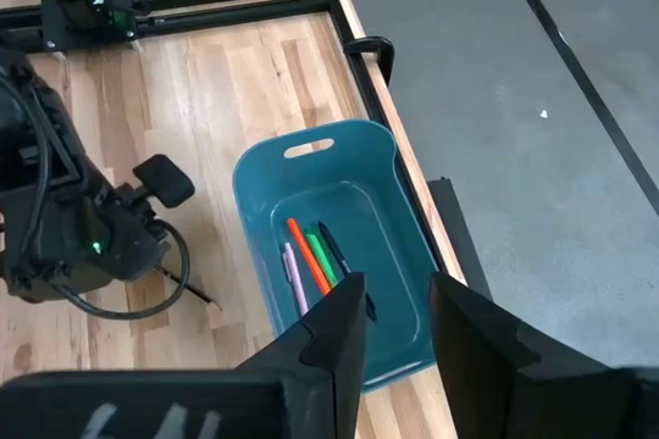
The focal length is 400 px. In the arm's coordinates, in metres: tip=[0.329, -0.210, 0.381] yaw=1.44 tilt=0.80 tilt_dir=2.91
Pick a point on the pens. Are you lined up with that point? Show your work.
Pens: pixel (311, 260)
Where the gripper would land if lowered vertically: (339, 378)
Gap right in the picture ≈ -0.041 m
Gap up in the picture ≈ 0.140 m
Picture right, in the arm's axes = (cos(yaw), sin(yaw)) = (cos(1.44), sin(1.44)) = (0.130, 0.991)
Picture up, in the arm's axes = (-sin(yaw), cos(yaw)) = (-0.991, 0.130)
Move = gap right × picture right + gap up × picture up = -0.041 × (0.130, 0.991) + 0.140 × (-0.991, 0.130) = (-0.144, -0.022) m
Target = tip + move = (0.329, -0.210) + (-0.144, -0.022) = (0.185, -0.232) m
Distance to move = √((-0.144)² + (-0.022)²) = 0.146 m
Lined up (within 0.02 m)? 0.146 ≥ 0.02, so no
